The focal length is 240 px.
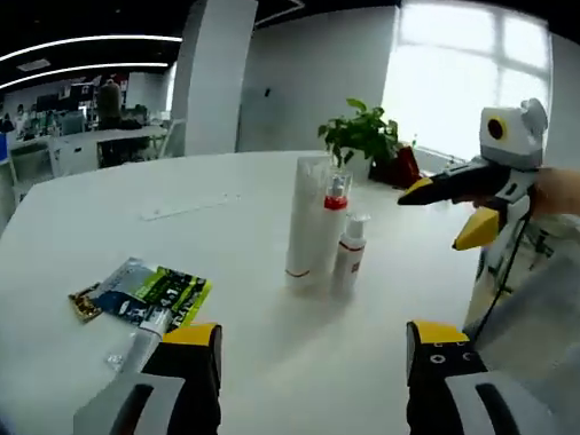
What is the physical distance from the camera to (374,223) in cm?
59.0

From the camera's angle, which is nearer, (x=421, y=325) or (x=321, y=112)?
(x=421, y=325)

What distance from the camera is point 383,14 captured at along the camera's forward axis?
1888 millimetres

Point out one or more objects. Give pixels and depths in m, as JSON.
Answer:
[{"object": "tall white tube", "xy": [308, 220], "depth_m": 0.290}, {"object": "potted plant", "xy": [366, 136], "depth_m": 0.918}, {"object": "small white bottle", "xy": [351, 254], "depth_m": 0.302}, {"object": "small tube", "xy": [138, 342], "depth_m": 0.180}, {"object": "white table", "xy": [115, 226], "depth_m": 0.423}]

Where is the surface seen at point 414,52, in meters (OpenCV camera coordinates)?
(1.256, -1.749, 1.853)

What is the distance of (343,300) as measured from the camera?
1.074 feet

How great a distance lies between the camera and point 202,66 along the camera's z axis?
2279 millimetres

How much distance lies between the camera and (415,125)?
2109 millimetres

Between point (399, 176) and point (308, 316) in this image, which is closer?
point (308, 316)

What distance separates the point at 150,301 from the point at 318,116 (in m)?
2.96

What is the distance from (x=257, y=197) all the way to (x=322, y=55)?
9.194 feet

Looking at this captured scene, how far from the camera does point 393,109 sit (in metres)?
2.22

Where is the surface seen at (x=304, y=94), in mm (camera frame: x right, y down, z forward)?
(159, -1614, 2891)

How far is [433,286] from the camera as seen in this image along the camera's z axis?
361mm

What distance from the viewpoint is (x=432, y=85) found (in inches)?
72.73

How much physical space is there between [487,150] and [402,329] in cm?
25.1

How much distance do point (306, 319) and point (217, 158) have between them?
3.161ft
